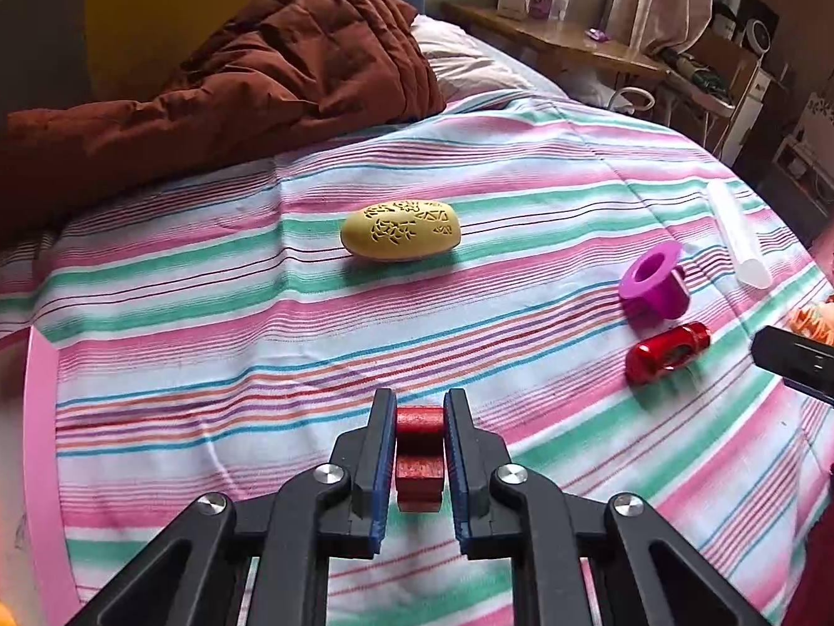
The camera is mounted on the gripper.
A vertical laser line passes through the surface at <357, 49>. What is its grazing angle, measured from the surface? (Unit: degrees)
60 degrees.
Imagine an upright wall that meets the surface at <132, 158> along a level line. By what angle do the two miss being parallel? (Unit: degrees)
3 degrees.
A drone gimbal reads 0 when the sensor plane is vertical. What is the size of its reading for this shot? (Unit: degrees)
53 degrees.
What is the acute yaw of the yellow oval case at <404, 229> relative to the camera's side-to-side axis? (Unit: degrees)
12 degrees.
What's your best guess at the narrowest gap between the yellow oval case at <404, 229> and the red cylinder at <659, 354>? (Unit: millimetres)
123 mm.
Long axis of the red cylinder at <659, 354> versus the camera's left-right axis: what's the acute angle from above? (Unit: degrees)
14 degrees.
